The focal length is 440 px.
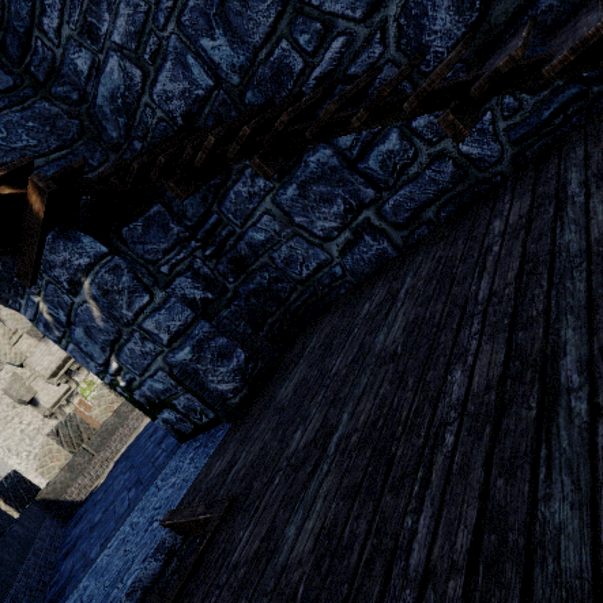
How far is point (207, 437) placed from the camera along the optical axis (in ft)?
18.6

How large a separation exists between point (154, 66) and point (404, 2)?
8.85 ft

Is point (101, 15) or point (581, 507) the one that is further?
point (101, 15)

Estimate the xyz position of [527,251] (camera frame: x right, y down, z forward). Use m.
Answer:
(1.31, -0.29, 2.45)

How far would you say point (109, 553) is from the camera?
17.4ft

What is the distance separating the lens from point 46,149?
17.0ft

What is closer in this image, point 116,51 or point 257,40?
point 257,40

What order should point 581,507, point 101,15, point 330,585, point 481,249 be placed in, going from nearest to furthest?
1. point 581,507
2. point 330,585
3. point 481,249
4. point 101,15

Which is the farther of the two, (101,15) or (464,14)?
(101,15)

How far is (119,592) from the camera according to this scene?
4.03 metres

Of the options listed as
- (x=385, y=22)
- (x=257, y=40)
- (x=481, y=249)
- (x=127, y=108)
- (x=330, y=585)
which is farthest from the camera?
(x=127, y=108)

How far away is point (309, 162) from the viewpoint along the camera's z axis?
14.6 ft

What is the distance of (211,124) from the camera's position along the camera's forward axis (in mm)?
4709

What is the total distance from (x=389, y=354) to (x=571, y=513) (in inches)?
70.0

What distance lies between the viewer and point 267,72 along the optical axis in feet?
13.3

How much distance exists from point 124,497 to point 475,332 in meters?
7.41

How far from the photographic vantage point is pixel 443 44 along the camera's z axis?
325 centimetres

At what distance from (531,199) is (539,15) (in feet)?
4.17

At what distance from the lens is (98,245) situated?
4777mm

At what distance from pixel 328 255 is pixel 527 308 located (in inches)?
128

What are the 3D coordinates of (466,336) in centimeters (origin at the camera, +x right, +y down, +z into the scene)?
(90, 19, 232)

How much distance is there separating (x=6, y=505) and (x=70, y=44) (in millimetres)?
11259

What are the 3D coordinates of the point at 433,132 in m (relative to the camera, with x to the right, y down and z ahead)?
(1.16, -1.48, 3.70)
